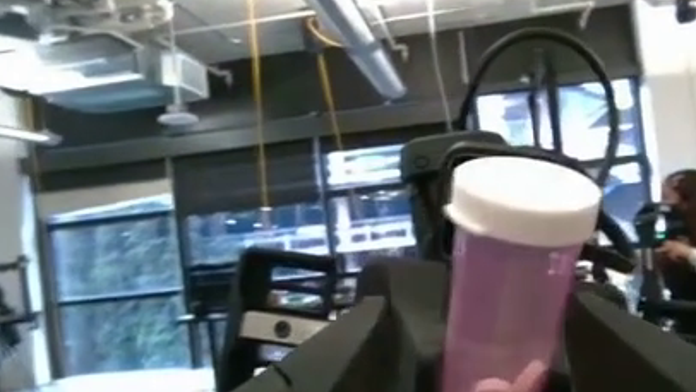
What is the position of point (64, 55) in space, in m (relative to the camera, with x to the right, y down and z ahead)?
(-2.090, -1.040, 4.494)

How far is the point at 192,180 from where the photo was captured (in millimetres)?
5225

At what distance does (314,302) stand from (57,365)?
229.73 inches

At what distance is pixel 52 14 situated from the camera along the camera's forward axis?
387.1cm

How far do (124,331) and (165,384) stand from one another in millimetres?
658

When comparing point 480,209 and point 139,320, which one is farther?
point 139,320

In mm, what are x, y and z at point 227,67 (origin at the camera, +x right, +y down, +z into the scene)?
(-1069, -1155, 5272)

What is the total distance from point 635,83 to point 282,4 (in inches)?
115.56

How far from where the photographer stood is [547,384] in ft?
0.375

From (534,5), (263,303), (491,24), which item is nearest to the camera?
(263,303)

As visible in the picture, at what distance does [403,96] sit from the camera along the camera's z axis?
4.993 m

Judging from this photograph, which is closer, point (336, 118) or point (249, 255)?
point (249, 255)

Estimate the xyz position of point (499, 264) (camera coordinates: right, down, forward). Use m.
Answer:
(0.028, 0.013, 0.098)

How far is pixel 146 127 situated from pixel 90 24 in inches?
58.60

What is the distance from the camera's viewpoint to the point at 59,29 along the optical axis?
3.988 m

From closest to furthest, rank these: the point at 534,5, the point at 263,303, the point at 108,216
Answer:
the point at 263,303
the point at 534,5
the point at 108,216

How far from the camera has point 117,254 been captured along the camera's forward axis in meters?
5.244

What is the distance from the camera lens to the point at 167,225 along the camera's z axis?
5.191 metres

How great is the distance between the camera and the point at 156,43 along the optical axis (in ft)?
15.634

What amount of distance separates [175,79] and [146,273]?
1720mm

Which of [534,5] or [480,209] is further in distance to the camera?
[534,5]

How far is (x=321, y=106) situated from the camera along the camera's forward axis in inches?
200.75

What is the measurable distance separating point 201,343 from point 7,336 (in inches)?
58.12
